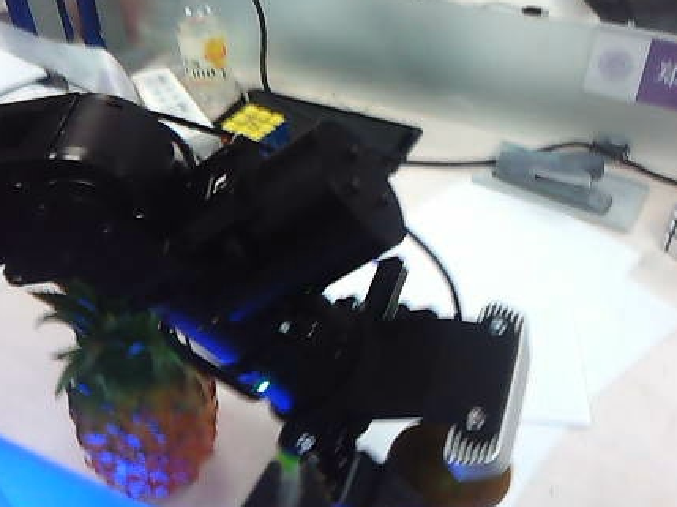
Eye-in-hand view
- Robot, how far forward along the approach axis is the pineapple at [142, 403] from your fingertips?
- Approx. 27.6 cm.
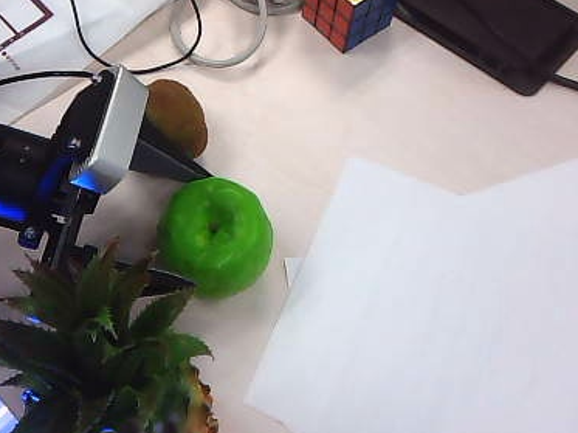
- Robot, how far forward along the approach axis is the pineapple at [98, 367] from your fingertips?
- Approx. 13.6 cm.
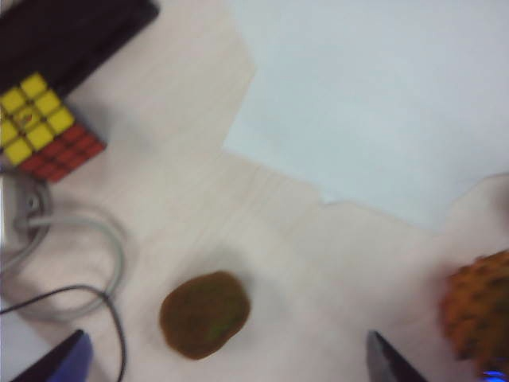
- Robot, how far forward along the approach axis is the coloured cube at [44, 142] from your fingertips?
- Approx. 19.1 cm.
